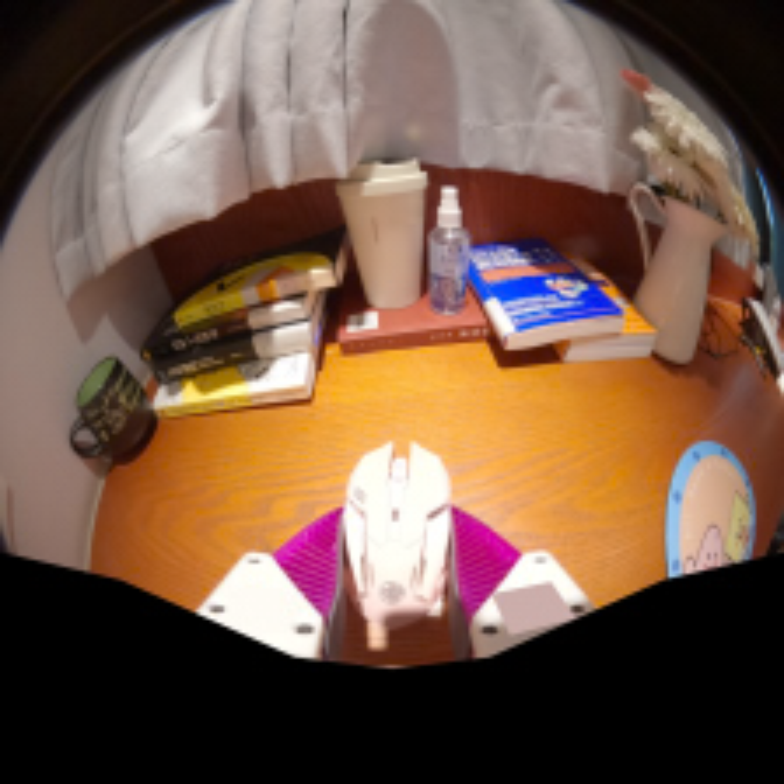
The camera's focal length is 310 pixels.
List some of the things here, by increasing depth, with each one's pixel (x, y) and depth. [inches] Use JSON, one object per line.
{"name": "white paper cup", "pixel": [383, 204], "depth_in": 9.5}
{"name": "clear spray bottle", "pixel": [449, 250], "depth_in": 10.5}
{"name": "yellow and black book", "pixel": [292, 376], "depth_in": 10.8}
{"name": "blue book", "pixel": [530, 295], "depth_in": 11.4}
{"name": "red book", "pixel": [362, 327], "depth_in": 12.6}

